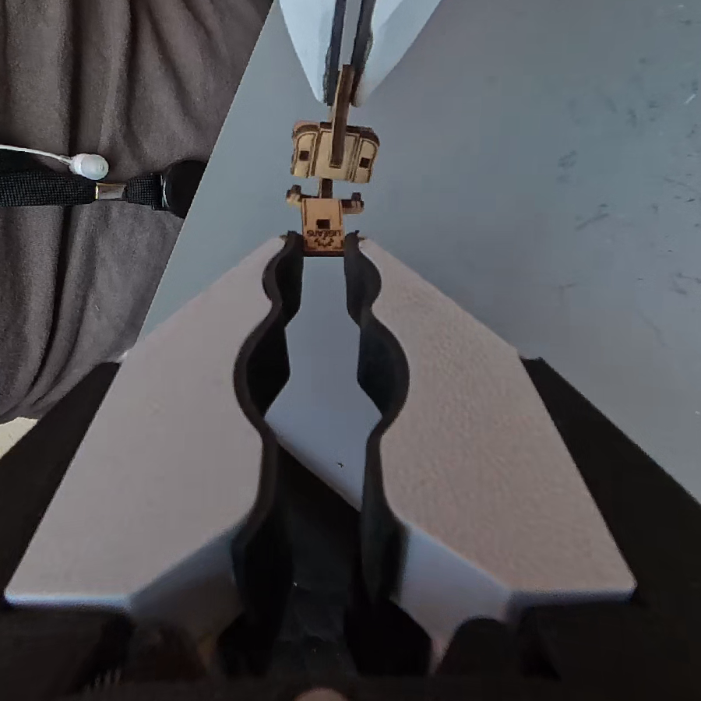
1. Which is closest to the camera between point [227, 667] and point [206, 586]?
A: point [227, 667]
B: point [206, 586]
B
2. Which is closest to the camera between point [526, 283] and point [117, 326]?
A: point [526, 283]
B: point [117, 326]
A
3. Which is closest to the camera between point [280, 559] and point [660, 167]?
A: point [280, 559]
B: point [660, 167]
B
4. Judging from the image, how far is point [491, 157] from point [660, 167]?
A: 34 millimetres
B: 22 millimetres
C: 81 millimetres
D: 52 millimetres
D
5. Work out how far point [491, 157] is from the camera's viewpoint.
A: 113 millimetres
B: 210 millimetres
B
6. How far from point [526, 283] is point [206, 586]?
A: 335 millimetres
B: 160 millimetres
B
